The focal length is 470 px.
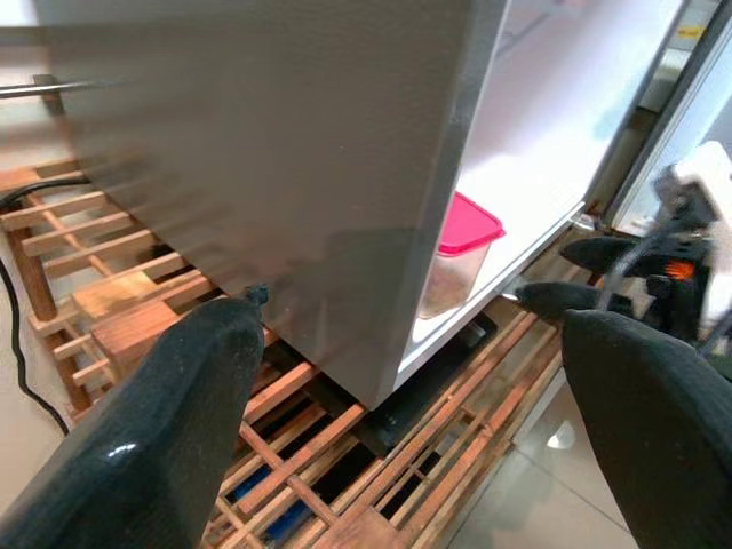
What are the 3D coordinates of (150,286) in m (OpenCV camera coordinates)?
(-0.163, 0.008, 0.351)

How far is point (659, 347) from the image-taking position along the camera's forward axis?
7.4cm

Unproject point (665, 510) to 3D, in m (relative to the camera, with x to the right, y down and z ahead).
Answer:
(0.044, 0.034, 0.068)

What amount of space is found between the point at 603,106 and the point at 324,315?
0.394 m

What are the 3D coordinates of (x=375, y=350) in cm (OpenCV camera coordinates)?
(0.5, 4.5, 27.8)

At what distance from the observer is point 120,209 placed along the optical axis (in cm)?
42.6

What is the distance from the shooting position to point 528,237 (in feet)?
1.471

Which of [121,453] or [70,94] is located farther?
[70,94]

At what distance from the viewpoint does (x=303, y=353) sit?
0.329m

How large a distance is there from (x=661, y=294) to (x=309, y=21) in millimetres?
246

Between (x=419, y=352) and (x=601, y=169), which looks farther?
(x=601, y=169)

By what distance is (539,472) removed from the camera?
0.961m

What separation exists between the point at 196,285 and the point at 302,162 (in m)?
0.171

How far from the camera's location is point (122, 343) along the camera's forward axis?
30.9cm

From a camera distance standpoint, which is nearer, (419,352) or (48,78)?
(419,352)

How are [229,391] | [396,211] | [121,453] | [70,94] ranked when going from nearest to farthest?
[121,453], [229,391], [396,211], [70,94]

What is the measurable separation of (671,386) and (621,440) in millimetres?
16

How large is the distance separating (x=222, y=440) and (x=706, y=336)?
0.943 ft

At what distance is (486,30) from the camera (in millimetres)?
161

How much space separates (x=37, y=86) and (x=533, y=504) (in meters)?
1.003

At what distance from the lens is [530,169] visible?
1.800 feet

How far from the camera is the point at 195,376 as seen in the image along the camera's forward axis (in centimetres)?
6.5

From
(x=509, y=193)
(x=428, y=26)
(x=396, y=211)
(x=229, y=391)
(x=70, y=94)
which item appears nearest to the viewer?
(x=229, y=391)
